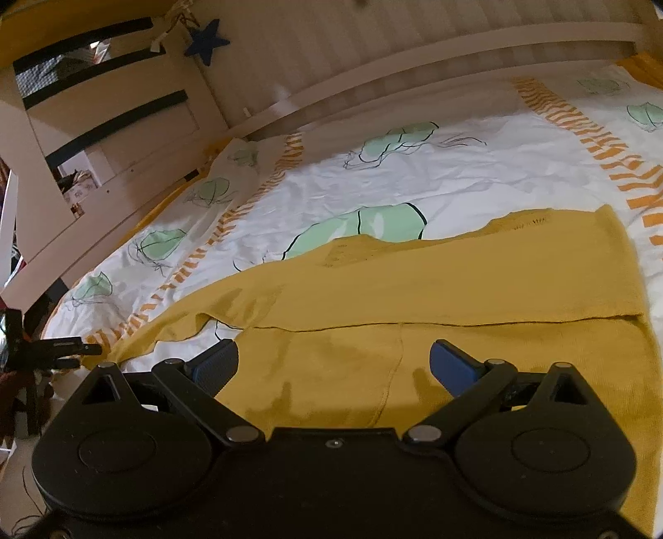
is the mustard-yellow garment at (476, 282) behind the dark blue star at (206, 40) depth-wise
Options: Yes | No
No
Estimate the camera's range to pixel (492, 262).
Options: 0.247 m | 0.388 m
0.247 m
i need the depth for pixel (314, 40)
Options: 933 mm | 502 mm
933 mm
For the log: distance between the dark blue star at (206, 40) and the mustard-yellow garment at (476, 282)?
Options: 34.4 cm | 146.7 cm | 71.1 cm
146.7 cm
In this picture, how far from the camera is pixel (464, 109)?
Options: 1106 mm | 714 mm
714 mm
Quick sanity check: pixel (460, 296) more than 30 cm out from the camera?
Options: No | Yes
No
